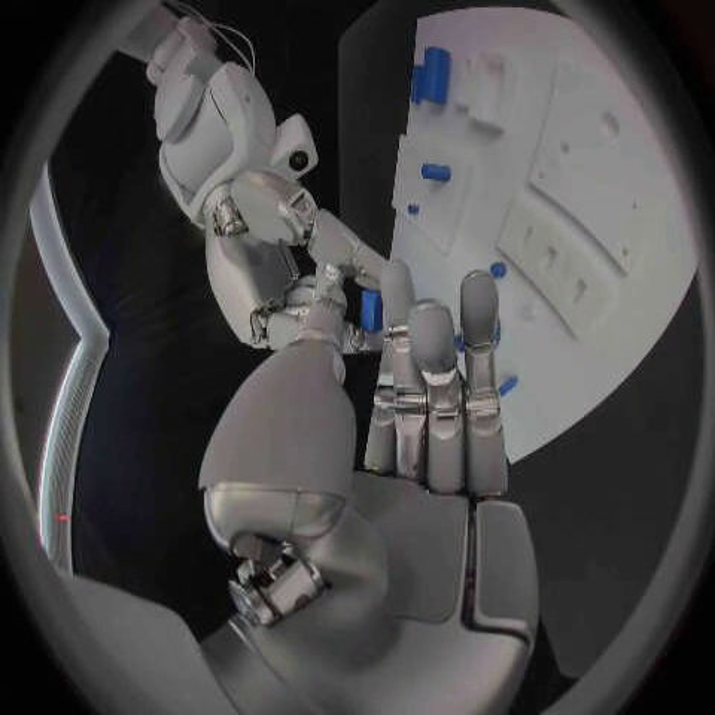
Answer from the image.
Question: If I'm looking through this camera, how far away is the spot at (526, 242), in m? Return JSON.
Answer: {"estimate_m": 0.143}

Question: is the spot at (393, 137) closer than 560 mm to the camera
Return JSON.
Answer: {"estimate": true}

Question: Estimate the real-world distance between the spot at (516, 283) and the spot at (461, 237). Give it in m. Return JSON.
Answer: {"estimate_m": 0.088}

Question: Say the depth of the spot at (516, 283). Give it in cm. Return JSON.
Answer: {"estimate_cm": 17.4}

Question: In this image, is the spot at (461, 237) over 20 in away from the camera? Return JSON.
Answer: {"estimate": false}

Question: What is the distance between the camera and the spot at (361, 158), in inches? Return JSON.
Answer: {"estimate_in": 15.1}

